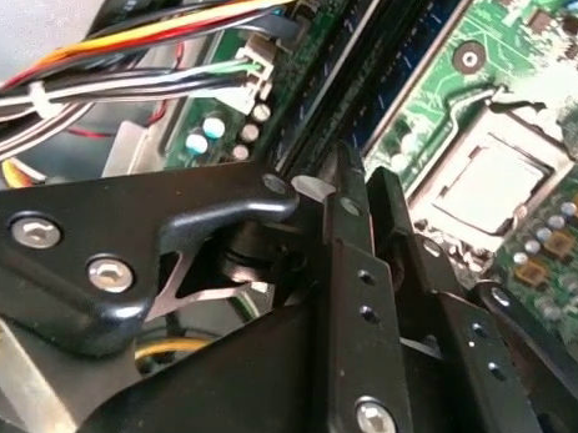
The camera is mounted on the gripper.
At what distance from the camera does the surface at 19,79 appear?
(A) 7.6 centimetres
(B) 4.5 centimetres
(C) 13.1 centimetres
(C) 13.1 centimetres
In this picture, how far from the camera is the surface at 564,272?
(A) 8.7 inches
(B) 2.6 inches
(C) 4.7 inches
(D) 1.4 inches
(A) 8.7 inches
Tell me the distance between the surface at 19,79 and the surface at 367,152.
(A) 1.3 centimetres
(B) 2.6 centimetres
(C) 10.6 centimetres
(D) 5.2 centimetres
(C) 10.6 centimetres
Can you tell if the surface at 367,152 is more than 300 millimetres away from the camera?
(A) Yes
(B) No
(B) No
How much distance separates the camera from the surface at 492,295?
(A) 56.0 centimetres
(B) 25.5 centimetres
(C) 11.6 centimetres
(C) 11.6 centimetres
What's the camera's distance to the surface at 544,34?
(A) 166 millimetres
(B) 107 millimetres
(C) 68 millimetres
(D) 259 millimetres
(A) 166 millimetres
